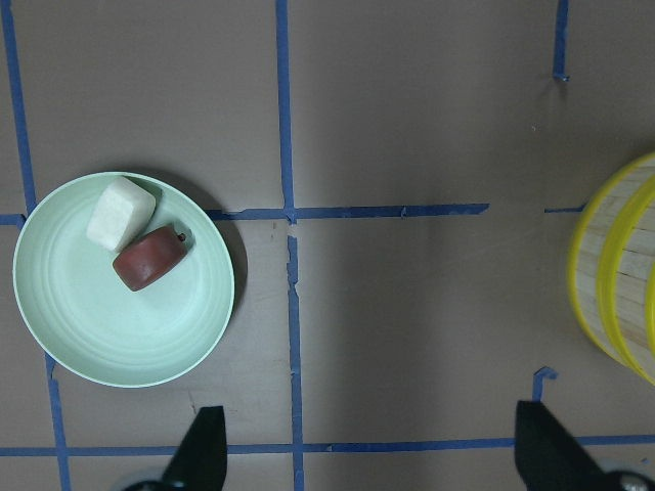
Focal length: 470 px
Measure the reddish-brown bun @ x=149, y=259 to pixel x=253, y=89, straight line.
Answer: 17.5 centimetres
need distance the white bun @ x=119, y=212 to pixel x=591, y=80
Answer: 42.7 centimetres
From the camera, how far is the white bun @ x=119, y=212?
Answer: 39.5 centimetres
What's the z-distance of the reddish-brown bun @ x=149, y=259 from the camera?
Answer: 40.5 centimetres
